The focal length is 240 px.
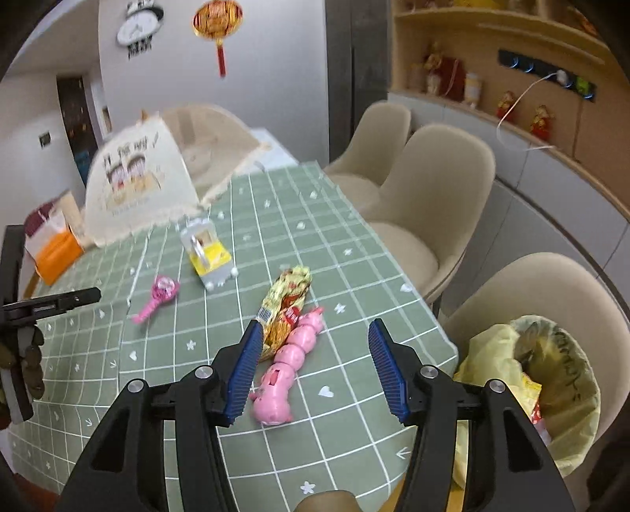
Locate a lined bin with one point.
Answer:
(559, 378)

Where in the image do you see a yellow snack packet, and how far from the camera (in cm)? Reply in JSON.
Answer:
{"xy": [286, 307], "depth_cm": 27.9}

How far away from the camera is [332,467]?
173mm

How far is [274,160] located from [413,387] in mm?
727

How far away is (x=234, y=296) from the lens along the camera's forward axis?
32.5 cm

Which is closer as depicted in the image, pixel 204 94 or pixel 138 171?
pixel 138 171

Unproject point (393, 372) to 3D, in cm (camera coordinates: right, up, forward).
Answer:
(2.9, -4.0, 8.0)

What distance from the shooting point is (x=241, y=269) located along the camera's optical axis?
1.181ft

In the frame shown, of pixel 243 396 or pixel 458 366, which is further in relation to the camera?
pixel 458 366

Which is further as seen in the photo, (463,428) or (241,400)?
(463,428)

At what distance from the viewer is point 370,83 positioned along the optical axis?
1.160m

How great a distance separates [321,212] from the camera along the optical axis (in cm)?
46.0

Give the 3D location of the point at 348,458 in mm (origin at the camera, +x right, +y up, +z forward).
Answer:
(32, -187, 179)

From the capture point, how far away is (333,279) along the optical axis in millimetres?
341

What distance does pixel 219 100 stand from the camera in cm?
145.2

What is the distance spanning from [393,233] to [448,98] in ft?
2.708

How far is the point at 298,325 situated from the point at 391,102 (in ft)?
4.110

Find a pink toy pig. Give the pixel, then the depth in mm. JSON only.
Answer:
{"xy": [291, 362], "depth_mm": 229}

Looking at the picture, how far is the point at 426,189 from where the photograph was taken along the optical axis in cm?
79.5

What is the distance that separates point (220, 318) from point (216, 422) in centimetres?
25.7
